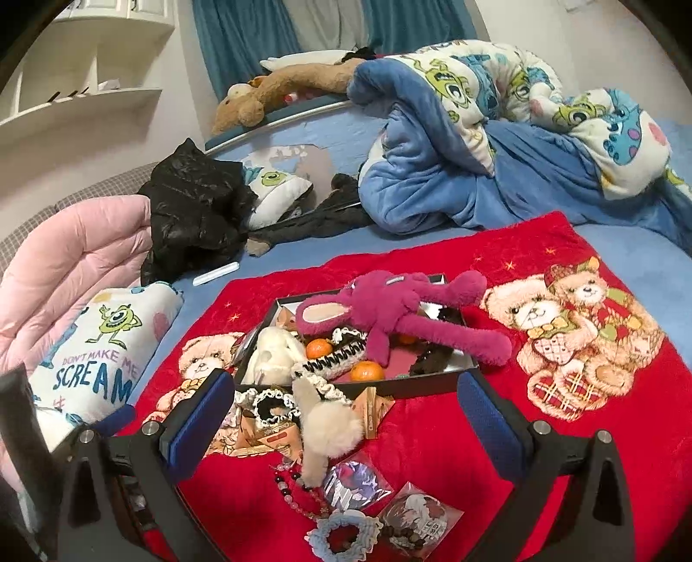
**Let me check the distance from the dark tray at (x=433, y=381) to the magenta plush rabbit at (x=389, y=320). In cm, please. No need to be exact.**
9 centimetres

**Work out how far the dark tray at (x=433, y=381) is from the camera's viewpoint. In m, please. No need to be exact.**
0.27 metres

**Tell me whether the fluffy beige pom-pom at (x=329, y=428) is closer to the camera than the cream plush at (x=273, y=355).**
Yep

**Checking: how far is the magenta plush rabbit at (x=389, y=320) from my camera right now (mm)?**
318 millimetres

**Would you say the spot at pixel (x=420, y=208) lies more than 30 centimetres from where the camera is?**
Yep

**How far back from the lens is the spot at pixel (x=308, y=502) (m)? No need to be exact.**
0.20 metres

